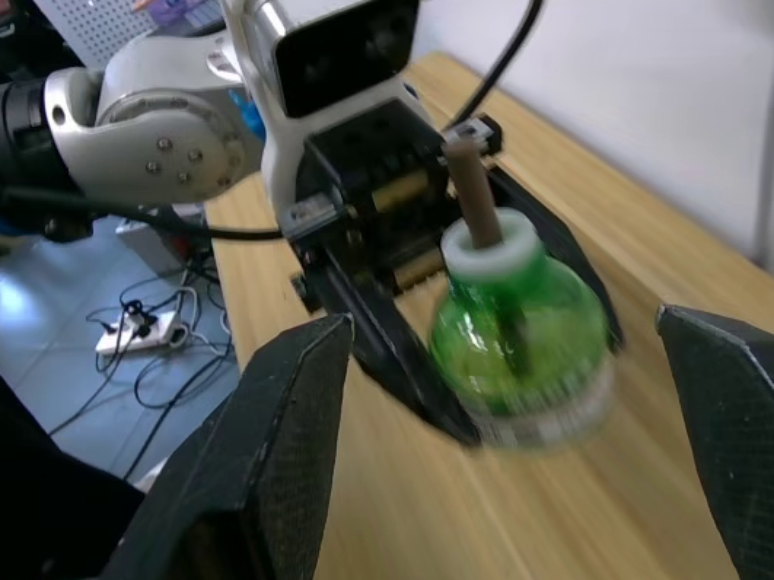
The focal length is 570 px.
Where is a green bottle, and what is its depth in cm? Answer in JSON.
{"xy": [519, 337], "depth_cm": 13.4}
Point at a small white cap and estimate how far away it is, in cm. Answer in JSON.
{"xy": [496, 263], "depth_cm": 13.0}
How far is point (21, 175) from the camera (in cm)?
21.8
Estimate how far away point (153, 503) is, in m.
0.061
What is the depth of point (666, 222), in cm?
38.8
